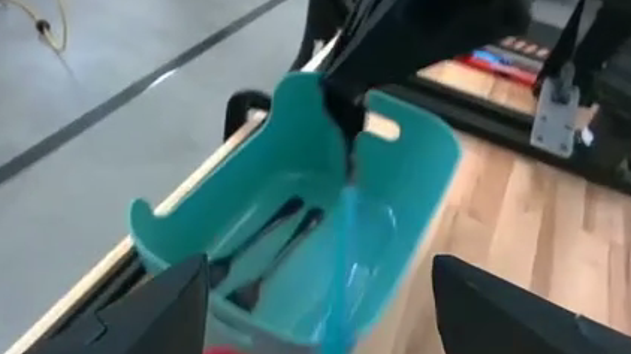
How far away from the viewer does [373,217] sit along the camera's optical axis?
1.678 feet

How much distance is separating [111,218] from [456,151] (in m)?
1.34

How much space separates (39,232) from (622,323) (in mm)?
1485

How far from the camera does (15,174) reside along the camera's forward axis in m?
1.58

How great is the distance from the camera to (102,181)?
5.312 feet

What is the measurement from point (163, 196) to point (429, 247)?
1281 millimetres

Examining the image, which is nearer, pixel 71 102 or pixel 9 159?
pixel 9 159

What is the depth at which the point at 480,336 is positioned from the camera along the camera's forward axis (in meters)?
0.09

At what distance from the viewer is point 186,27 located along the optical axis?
8.202 feet

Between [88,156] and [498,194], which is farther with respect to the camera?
[88,156]

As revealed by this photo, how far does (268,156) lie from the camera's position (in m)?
0.49

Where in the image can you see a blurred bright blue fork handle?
(337, 292)

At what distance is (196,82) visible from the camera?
7.054ft

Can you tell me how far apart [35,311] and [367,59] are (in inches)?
53.64

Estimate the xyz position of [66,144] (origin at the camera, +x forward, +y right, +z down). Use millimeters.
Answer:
(1731, -926, -123)

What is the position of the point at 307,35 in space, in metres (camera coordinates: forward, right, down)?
(2.108, -0.040, -0.611)

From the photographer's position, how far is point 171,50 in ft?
7.62

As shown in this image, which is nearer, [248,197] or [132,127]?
[248,197]
